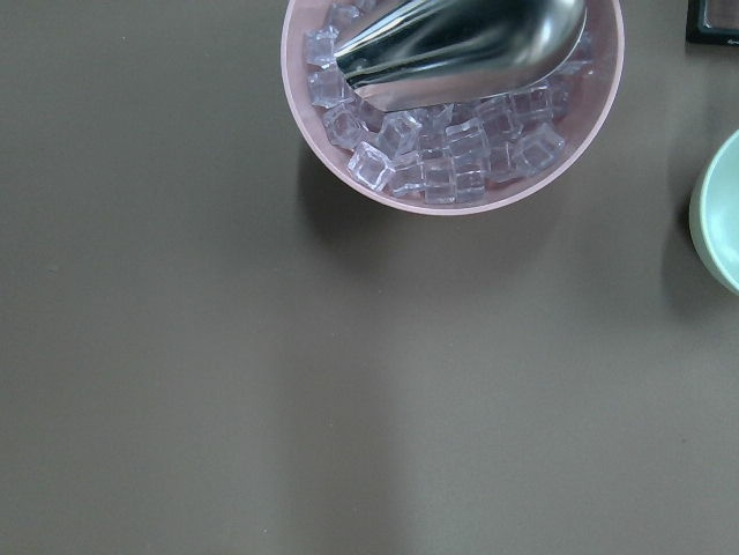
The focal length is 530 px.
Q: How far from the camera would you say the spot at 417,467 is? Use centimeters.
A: ~39.9 cm
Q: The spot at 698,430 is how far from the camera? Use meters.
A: ~0.383 m
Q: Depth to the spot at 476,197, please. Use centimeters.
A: ~35.8 cm
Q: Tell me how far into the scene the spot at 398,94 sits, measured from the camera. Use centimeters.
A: ~33.7 cm
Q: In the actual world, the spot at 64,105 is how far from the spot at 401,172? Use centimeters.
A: ~29.1 cm
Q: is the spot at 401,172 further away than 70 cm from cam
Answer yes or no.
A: no
